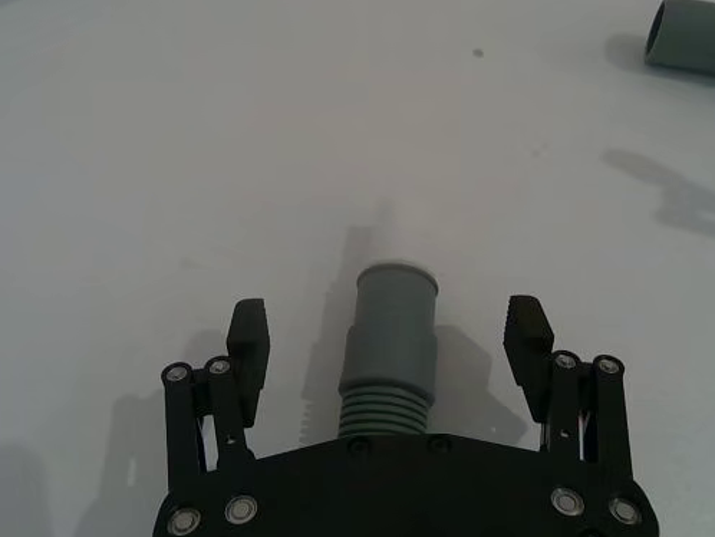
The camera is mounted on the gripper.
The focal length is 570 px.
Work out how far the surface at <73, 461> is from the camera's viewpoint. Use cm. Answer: 16.8 centimeters
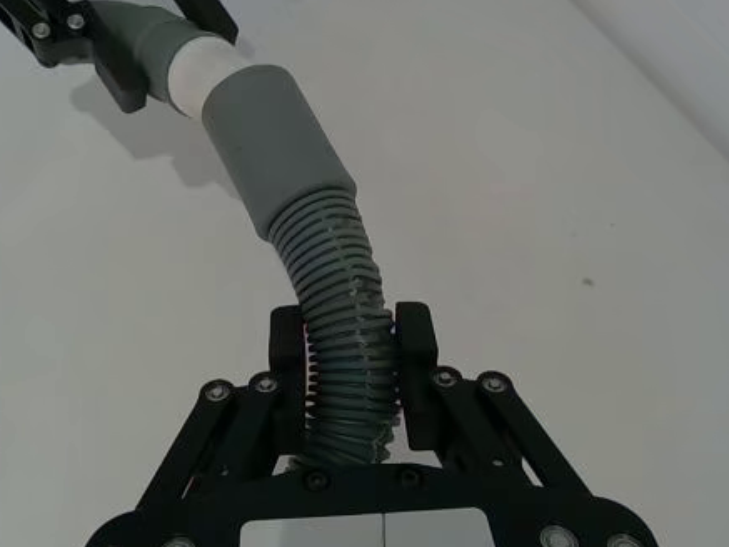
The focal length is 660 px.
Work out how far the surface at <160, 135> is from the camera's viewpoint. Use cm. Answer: 31.8 centimeters
